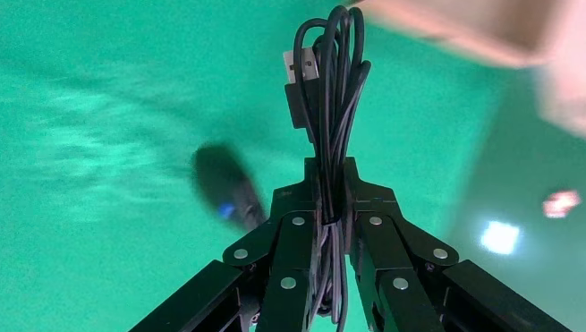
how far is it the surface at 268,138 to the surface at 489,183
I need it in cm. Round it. 26 cm
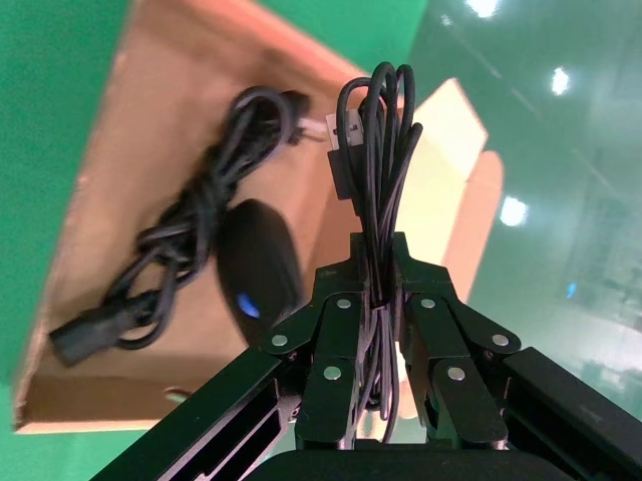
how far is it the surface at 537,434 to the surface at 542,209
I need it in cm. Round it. 56 cm
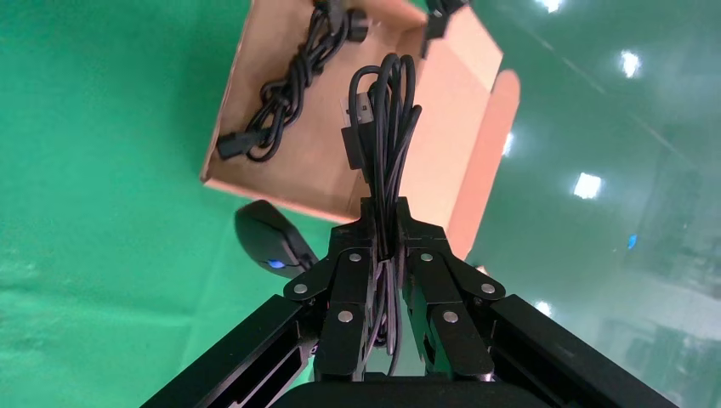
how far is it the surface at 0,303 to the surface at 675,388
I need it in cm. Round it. 155 cm
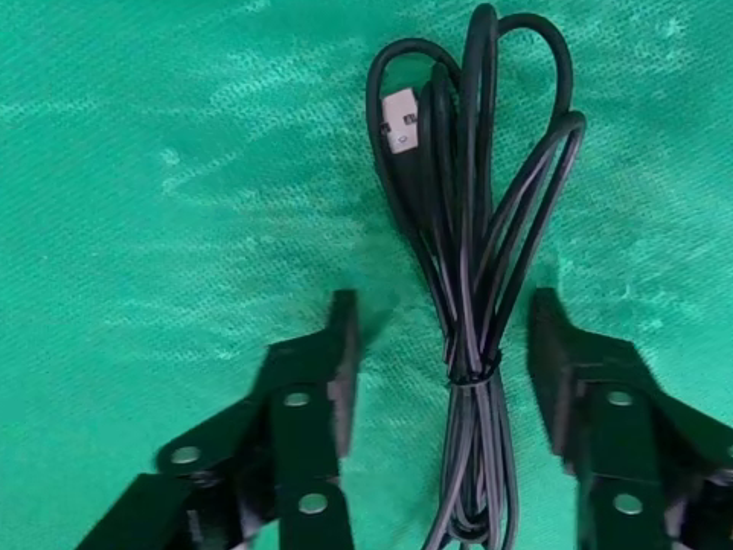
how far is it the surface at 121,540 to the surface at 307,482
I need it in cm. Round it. 3 cm
